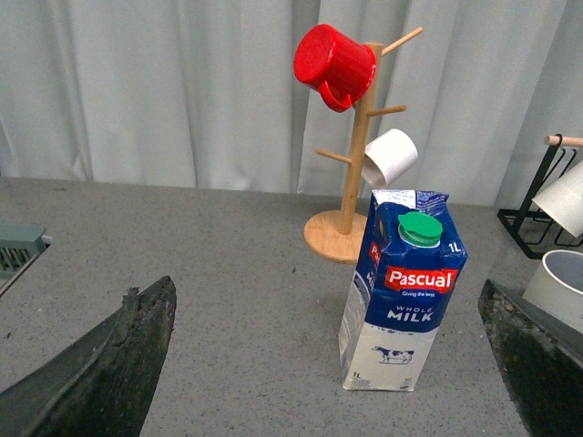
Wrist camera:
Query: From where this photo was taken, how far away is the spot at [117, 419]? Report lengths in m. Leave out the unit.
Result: 0.073
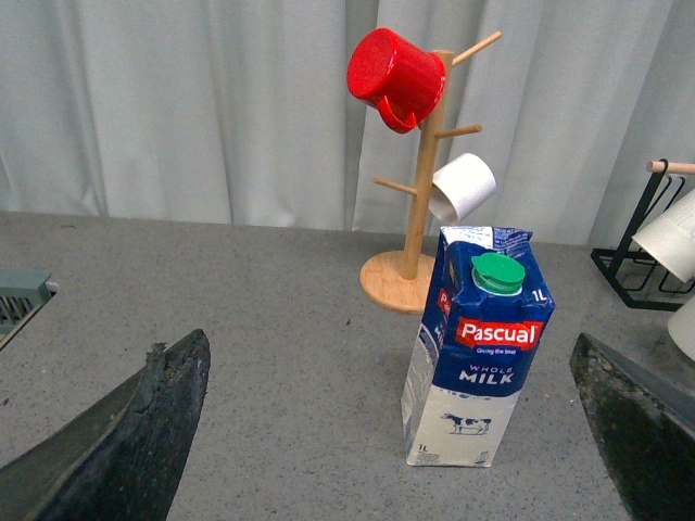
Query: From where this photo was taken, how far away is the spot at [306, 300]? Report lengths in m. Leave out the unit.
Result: 0.554
